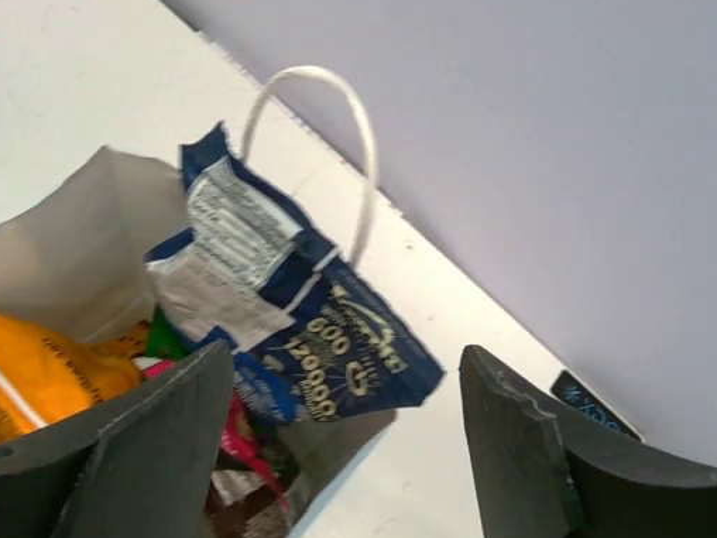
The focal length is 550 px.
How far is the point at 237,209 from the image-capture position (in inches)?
8.86

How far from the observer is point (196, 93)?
0.612 m

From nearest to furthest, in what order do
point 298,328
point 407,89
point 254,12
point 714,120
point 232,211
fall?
1. point 232,211
2. point 298,328
3. point 714,120
4. point 407,89
5. point 254,12

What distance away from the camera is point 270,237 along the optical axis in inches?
8.90

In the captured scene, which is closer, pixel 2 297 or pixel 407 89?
pixel 2 297

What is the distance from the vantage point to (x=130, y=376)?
0.296 m

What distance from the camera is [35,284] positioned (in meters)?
0.300

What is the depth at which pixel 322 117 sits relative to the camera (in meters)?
0.611

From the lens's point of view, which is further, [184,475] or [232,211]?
[232,211]

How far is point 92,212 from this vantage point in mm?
291

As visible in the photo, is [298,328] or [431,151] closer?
[298,328]

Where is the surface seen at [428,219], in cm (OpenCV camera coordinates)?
(7.5, -5.2, 59.3)

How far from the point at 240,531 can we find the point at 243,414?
0.200 feet

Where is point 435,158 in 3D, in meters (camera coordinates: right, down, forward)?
(0.074, -0.105, 0.532)

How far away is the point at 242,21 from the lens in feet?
1.965

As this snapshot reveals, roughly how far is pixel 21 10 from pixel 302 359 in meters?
0.571

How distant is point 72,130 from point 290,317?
16.97 inches

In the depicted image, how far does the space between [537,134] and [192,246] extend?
303 mm

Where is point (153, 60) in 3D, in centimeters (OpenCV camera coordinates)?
(-22.5, -22.9, 61.7)

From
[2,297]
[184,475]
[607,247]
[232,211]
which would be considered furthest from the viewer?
[607,247]

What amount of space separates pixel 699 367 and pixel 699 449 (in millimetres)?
120

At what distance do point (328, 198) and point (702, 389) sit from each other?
15.89 inches

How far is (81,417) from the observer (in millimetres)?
93
